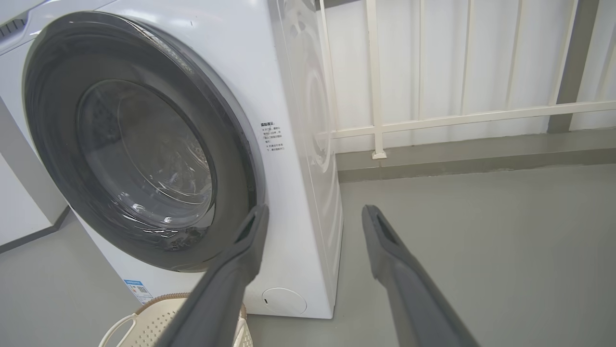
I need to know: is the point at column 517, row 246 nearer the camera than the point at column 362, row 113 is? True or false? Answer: true
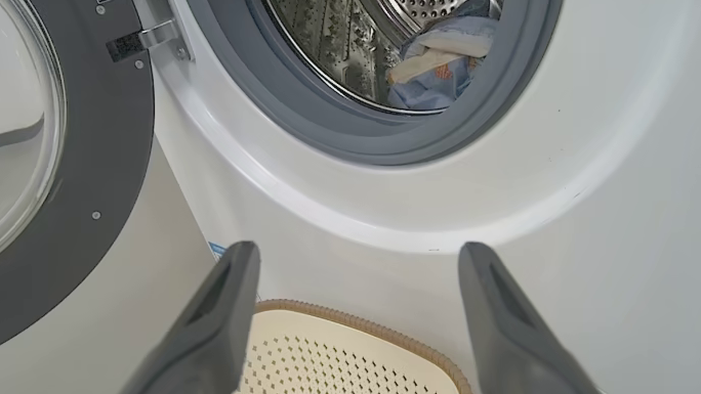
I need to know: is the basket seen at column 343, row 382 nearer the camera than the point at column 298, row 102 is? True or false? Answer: false
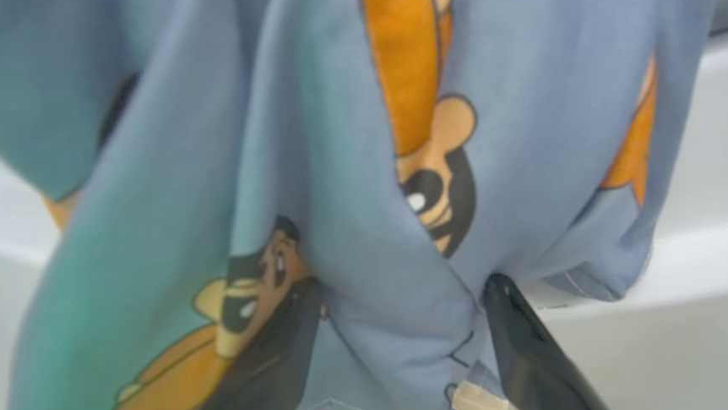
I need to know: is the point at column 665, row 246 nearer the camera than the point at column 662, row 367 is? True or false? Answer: true
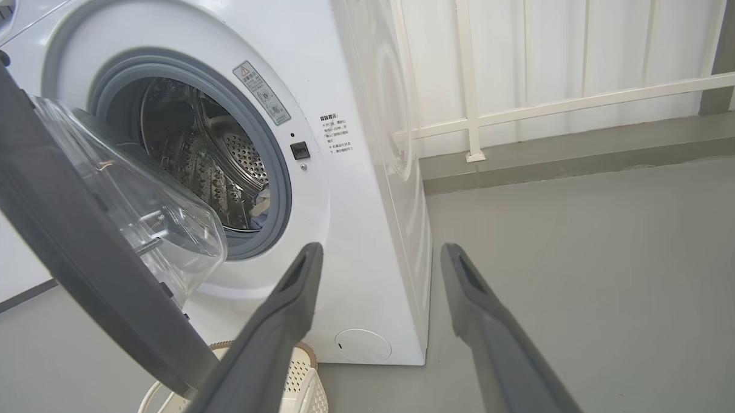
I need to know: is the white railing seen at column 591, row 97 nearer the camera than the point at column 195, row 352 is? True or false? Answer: false
